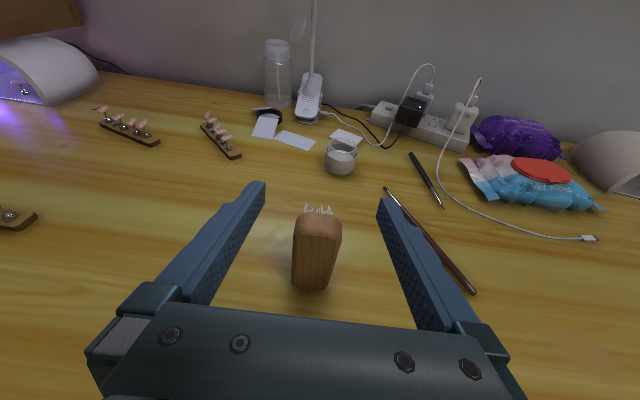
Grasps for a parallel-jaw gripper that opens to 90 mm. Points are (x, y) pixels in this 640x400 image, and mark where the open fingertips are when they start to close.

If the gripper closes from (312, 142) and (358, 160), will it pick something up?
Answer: No

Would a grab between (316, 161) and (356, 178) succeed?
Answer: Yes

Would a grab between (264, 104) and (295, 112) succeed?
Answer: No

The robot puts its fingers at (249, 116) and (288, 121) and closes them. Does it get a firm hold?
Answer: Yes

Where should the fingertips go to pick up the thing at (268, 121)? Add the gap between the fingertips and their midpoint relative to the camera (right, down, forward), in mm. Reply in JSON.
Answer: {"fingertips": [[248, 118], [285, 125]], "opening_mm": 71, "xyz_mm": [-99, -147, 440]}

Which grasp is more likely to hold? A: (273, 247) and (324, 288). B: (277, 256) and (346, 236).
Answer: B

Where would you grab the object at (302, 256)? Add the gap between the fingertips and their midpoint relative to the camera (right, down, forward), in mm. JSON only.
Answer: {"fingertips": [[283, 224], [354, 272]], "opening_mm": 70, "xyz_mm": [-3, 37, 187]}

